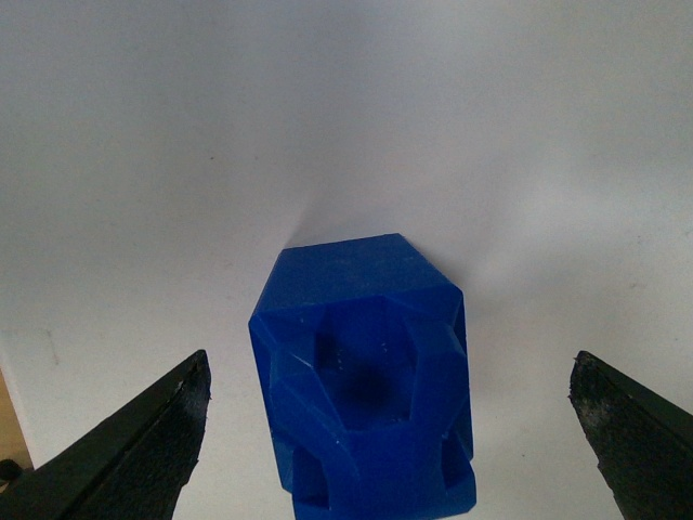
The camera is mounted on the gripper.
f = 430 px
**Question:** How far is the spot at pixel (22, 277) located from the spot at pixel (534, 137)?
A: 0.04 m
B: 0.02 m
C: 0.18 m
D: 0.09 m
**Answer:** C: 0.18 m

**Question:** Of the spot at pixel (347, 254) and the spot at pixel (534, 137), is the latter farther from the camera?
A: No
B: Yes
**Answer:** B: Yes

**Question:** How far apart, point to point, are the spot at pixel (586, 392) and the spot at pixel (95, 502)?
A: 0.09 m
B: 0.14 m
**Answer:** A: 0.09 m

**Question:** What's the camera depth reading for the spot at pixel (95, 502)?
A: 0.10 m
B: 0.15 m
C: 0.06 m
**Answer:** C: 0.06 m

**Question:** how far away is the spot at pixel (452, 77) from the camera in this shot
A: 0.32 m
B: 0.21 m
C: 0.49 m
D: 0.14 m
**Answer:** D: 0.14 m

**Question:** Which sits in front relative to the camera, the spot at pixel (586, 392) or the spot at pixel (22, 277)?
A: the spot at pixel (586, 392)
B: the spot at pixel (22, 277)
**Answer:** A: the spot at pixel (586, 392)

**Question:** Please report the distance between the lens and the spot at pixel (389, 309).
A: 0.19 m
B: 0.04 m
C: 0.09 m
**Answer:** C: 0.09 m

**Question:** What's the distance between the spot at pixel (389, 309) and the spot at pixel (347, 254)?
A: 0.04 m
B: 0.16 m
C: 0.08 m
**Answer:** A: 0.04 m

